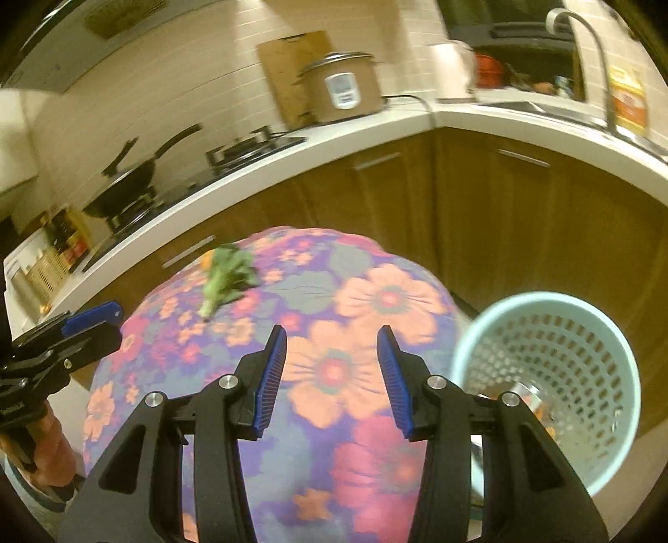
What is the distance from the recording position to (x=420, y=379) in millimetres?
81

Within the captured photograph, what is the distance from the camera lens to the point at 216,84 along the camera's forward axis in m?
0.755

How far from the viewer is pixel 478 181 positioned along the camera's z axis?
611 millimetres

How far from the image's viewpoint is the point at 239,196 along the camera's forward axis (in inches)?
19.68

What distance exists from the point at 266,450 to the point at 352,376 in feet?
0.333

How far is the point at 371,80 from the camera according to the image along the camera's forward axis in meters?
0.671

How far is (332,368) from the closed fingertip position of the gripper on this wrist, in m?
0.106

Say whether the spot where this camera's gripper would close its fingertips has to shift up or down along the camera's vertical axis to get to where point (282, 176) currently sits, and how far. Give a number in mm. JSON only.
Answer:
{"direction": "up", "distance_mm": 242}

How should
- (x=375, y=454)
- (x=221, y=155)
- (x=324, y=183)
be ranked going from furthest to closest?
(x=221, y=155)
(x=324, y=183)
(x=375, y=454)

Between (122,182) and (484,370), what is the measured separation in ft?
3.089

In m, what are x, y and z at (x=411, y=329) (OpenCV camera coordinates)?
(0.072, 0.054, 0.226)

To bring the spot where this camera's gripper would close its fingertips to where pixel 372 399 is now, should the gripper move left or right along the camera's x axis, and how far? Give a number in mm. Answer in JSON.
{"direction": "right", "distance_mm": 30}

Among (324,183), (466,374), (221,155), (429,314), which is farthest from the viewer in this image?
(221,155)

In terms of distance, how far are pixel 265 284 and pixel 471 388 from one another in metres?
0.336

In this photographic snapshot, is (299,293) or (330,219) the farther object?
(330,219)

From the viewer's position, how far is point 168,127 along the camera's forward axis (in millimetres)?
759

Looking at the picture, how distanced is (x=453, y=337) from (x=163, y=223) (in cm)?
54.9

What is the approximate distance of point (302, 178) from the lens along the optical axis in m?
0.550

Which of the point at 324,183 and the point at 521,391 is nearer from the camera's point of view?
the point at 521,391

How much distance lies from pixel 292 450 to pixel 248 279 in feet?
0.794

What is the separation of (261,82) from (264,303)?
987 millimetres

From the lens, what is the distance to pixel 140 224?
520mm

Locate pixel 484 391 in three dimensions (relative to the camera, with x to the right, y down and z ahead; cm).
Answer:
(23.7, 18.9, 32.4)

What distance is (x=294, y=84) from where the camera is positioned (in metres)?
0.763

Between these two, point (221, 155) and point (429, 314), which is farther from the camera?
point (221, 155)

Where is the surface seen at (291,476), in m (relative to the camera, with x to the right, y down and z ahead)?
(-0.033, 0.159, 0.151)

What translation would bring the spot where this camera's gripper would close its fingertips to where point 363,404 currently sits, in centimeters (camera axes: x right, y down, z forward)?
(2.2, 7.0, 5.7)
